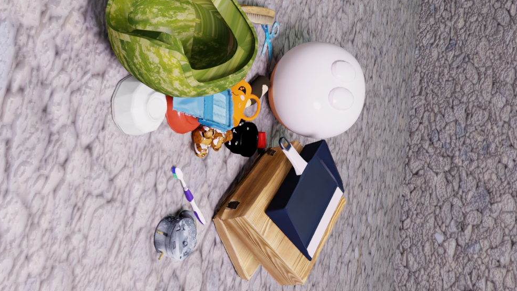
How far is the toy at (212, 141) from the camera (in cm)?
109.8
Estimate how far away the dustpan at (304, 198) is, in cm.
115.1
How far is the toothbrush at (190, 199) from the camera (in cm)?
107.2
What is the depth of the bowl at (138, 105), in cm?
90.7
